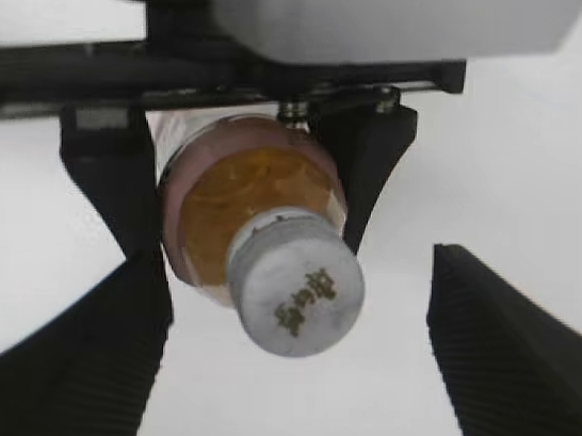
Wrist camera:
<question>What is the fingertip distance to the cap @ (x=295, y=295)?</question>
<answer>0.015m</answer>
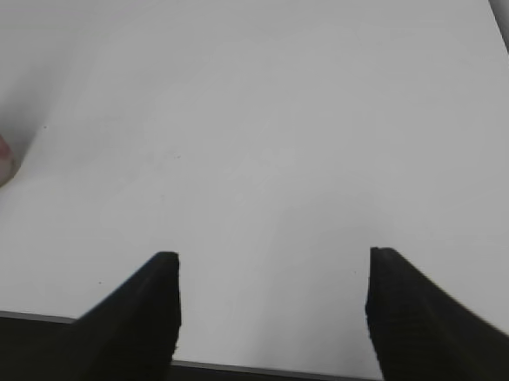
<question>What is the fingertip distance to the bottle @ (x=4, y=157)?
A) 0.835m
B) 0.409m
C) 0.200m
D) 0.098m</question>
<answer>B</answer>
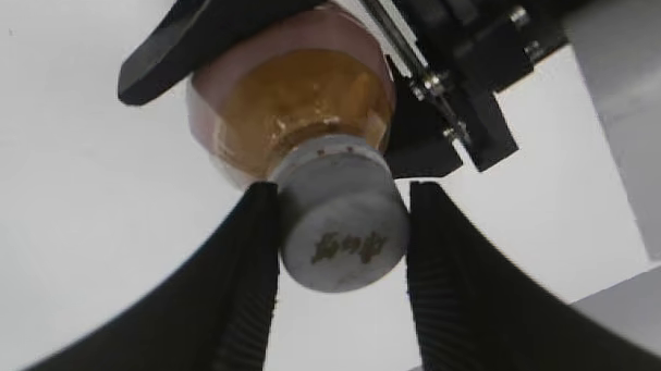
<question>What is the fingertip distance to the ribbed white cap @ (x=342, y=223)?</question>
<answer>0.018m</answer>
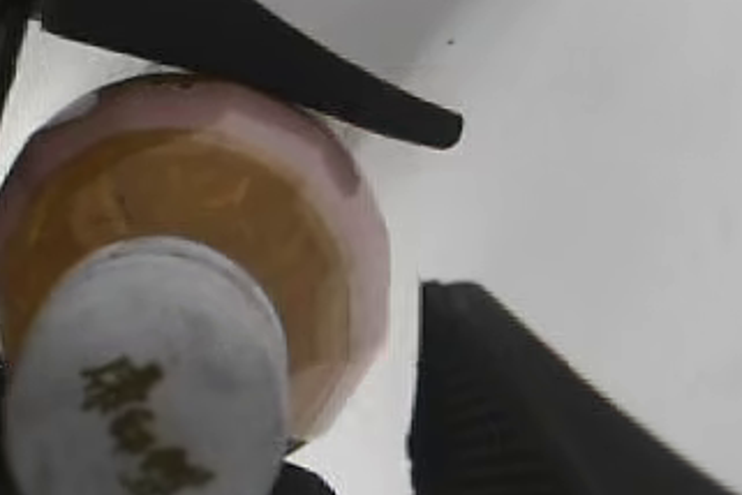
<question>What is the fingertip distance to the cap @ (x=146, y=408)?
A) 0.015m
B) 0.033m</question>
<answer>A</answer>
